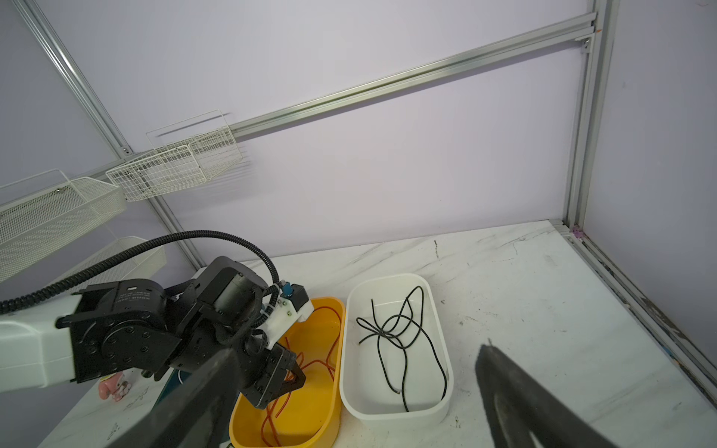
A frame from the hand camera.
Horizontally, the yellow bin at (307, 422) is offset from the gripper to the left.
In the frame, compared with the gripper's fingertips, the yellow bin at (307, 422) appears lower.
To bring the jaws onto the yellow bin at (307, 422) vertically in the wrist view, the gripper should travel 37 cm down.
